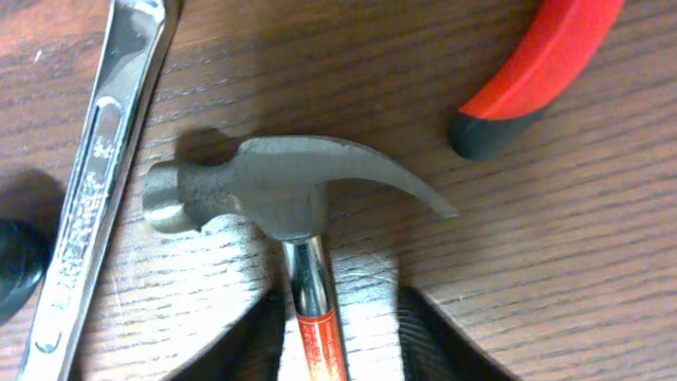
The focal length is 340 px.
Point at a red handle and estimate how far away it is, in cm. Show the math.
Position in the image: (529, 64)
Edge pixels: (512, 54), (560, 93)
Span in the image = sqrt((560 - 512)**2 + (93 - 54)**2) = 62 px
True span ~ 1.3 cm
Distance = focal length * true span / span in the image = 340 * 1.3 / 62 = 7.1 cm
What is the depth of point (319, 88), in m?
0.079
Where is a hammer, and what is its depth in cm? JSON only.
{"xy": [291, 184], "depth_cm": 7.6}
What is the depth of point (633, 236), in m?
0.089
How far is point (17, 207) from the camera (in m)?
0.089
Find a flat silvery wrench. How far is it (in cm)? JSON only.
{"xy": [96, 180], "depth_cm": 8.0}
